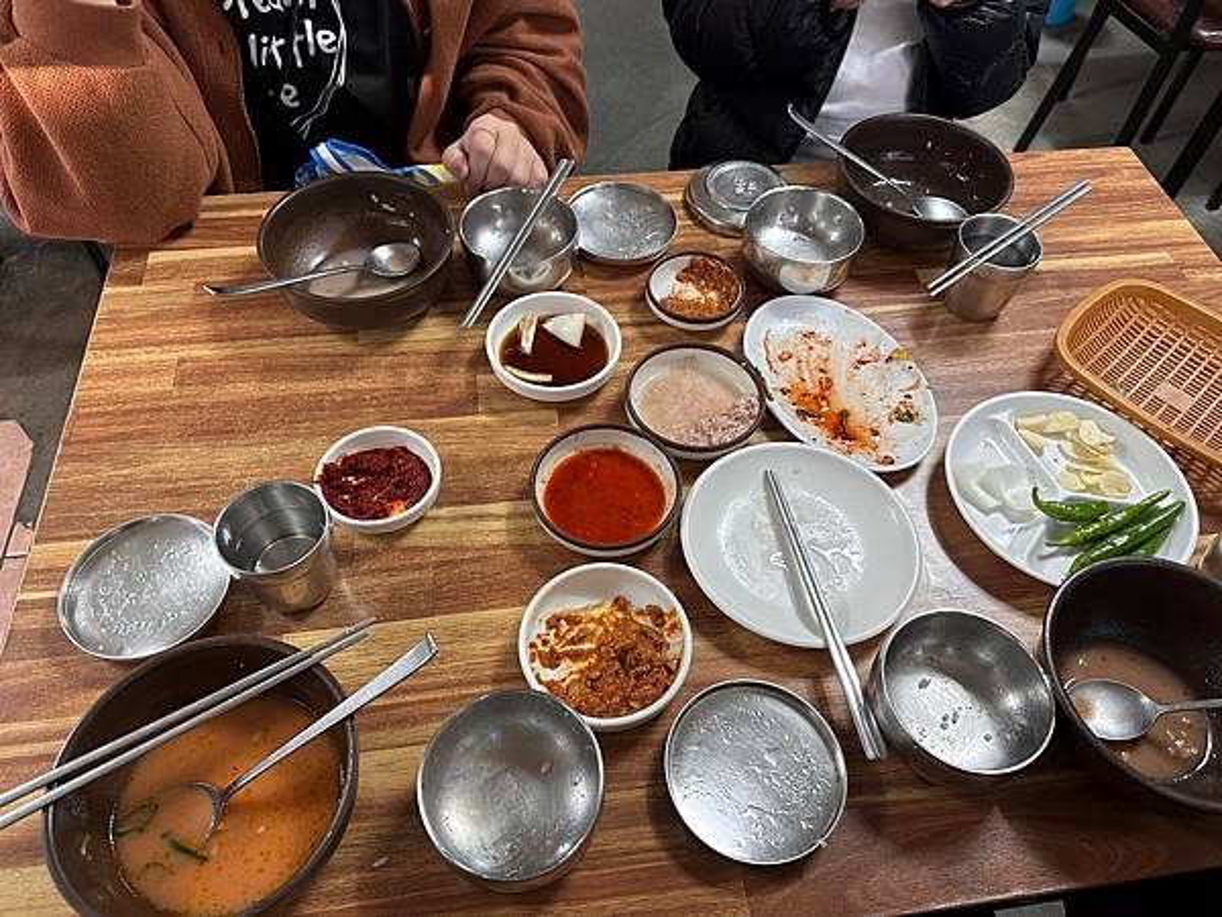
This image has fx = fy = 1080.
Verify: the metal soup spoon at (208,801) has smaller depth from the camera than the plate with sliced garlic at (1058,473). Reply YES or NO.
YES
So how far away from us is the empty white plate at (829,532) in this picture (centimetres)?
70.9 centimetres or so.
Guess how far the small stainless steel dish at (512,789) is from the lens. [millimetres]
It's roughly 581 millimetres from the lens.
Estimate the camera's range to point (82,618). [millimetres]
Point (82,618) sits about 632 millimetres away.
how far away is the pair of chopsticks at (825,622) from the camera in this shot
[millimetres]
It's 641 millimetres away.
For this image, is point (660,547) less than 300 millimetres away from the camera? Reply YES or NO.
NO
